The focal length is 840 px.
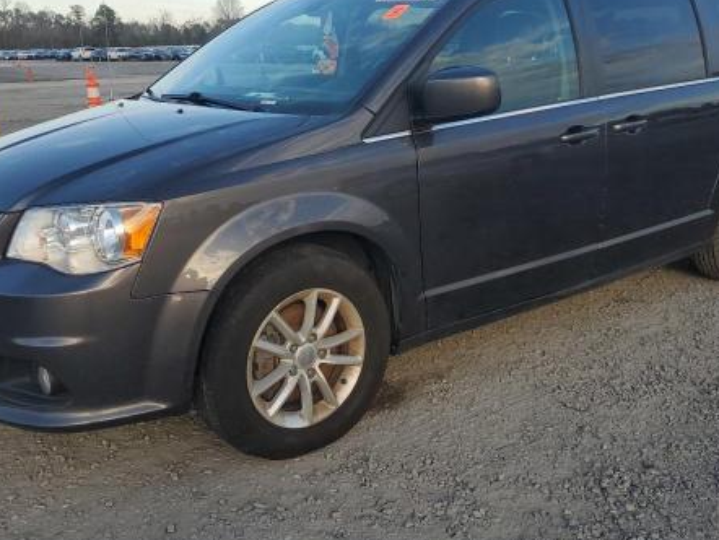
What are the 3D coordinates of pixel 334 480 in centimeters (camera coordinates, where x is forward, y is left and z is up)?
(313, 9, -77)

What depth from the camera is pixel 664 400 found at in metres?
3.70

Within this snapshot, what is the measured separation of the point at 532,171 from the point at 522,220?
0.74 feet

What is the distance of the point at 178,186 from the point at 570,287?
82.9 inches

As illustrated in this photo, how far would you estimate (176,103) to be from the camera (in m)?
3.91

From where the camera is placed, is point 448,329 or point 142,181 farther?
point 448,329

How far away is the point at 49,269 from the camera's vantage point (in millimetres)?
2803

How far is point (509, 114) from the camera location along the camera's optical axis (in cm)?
373

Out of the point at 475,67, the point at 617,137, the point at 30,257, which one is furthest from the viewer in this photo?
the point at 617,137

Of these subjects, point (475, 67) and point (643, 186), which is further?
point (643, 186)

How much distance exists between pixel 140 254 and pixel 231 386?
1.90 ft

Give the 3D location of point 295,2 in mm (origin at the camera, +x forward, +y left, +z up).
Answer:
(4481, 346, 1440)

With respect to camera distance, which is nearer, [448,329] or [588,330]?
[448,329]

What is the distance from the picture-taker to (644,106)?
4270mm

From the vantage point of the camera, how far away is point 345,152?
10.5 ft

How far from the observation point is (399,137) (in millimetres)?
3347

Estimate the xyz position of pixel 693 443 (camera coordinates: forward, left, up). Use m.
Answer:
(3.31, -1.31, -0.68)

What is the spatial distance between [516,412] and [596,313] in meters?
1.44

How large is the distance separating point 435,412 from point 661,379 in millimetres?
1113

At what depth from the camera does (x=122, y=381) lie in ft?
9.43

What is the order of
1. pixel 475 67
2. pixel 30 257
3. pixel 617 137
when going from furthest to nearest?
pixel 617 137 → pixel 475 67 → pixel 30 257

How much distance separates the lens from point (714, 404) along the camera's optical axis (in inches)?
144

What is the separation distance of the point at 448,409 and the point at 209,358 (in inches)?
46.5
